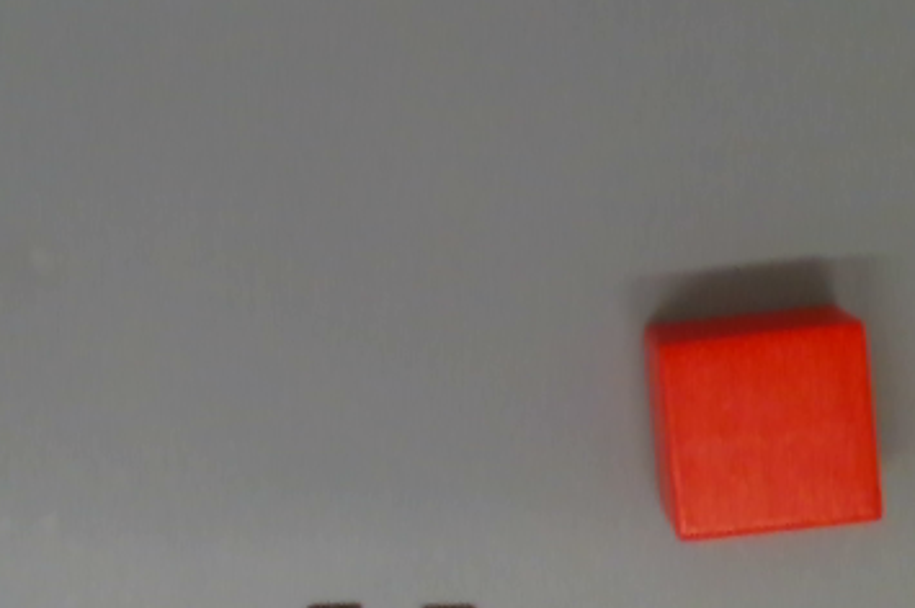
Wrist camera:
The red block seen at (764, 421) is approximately 48 millimetres in width.
